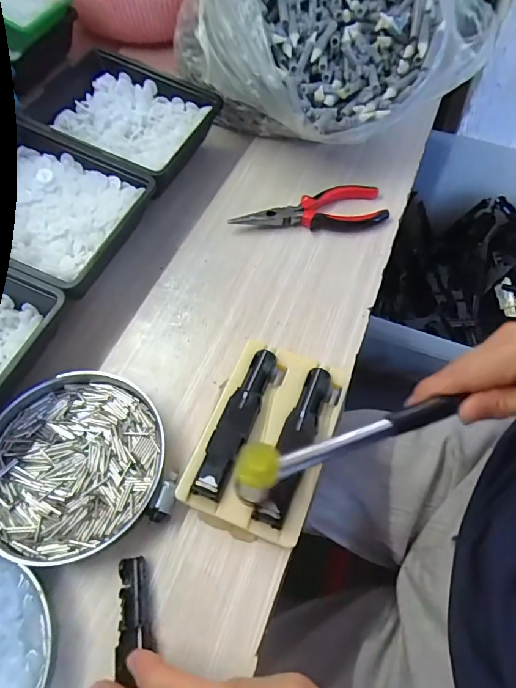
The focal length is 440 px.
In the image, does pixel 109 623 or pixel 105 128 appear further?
pixel 105 128

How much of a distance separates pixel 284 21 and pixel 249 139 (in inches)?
4.82

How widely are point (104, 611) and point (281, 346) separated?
23.3cm

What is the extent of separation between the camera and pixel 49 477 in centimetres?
32.0

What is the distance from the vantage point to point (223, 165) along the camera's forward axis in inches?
19.76

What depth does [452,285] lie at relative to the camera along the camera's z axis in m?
0.672

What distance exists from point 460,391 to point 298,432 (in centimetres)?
11.5

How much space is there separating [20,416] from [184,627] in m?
0.196

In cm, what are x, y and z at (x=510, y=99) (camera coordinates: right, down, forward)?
(32.5, -31.4, 56.1)

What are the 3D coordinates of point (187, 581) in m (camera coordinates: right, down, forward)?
(-0.048, 0.160, 0.294)

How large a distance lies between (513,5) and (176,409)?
57.3cm

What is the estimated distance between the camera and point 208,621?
28.2cm

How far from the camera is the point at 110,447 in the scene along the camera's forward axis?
13.05 inches

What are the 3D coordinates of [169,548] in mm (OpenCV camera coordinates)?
(-62, 142, 303)

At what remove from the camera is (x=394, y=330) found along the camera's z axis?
479 millimetres

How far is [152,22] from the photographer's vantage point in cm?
58.6

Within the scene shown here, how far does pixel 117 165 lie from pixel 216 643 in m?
0.400

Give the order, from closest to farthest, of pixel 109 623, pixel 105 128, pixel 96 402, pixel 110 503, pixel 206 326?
1. pixel 109 623
2. pixel 110 503
3. pixel 96 402
4. pixel 206 326
5. pixel 105 128

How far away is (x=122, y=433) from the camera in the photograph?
0.336m

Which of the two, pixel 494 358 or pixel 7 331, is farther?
pixel 7 331

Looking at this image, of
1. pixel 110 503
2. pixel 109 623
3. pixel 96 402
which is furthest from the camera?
pixel 96 402

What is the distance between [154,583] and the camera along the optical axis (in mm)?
292

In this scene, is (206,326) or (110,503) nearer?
(110,503)
